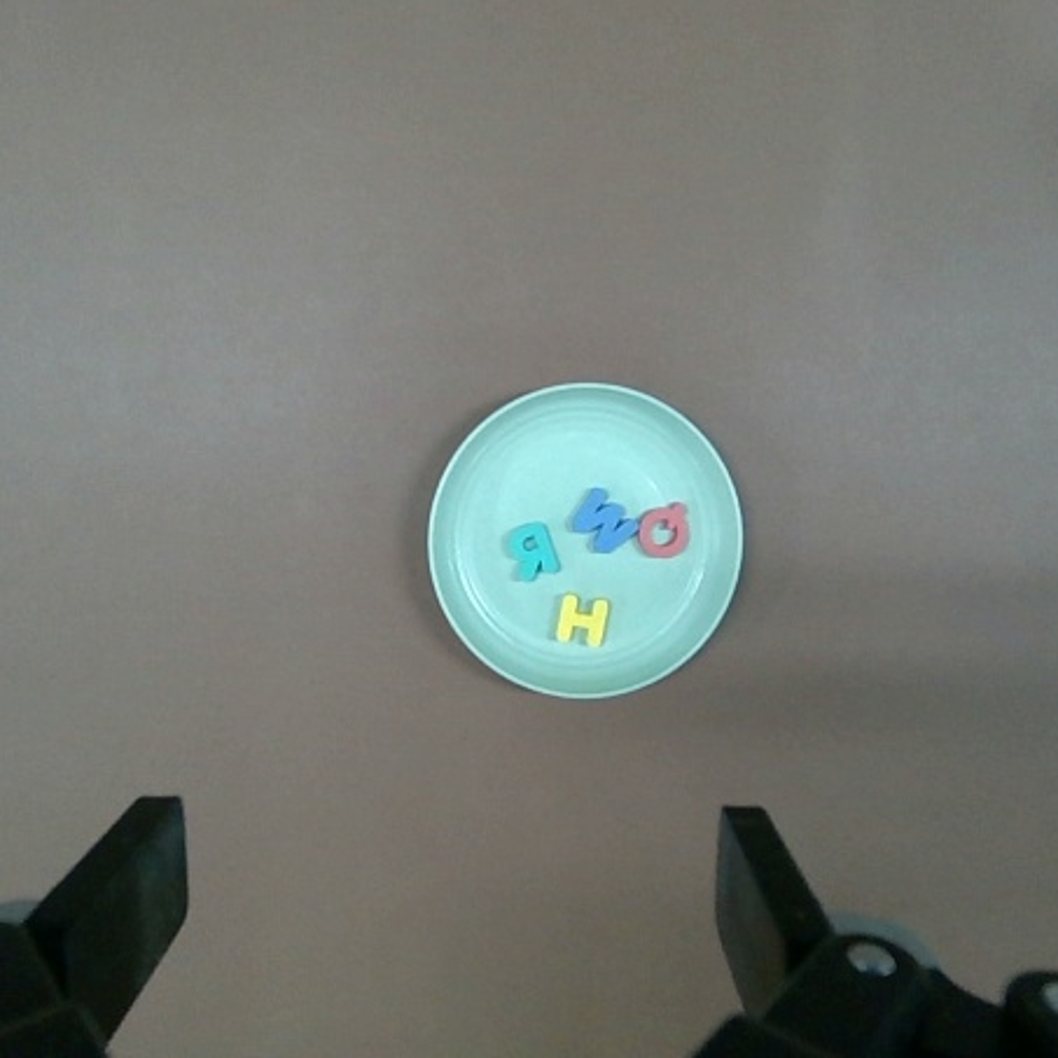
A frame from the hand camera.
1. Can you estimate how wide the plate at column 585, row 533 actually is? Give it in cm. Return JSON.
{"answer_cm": 19.9}
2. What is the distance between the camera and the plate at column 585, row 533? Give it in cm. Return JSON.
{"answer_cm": 59.1}
